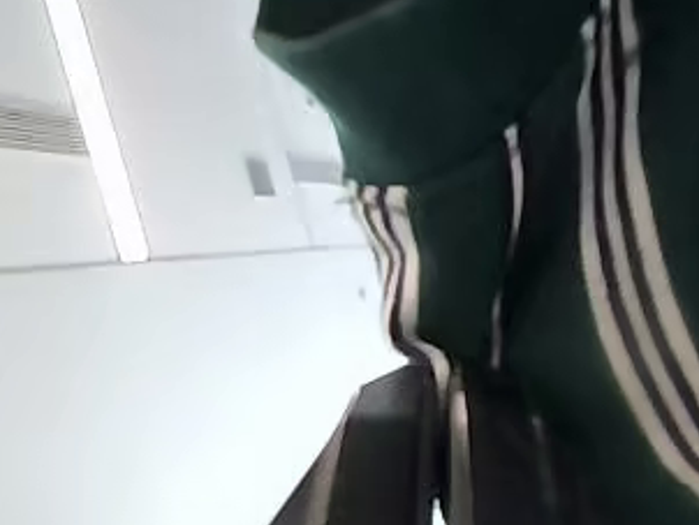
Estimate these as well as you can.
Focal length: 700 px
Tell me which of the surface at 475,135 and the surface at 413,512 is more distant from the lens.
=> The surface at 475,135
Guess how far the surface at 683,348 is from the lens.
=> About 82 millimetres
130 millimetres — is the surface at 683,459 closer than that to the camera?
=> Yes
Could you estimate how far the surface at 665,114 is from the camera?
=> About 80 millimetres
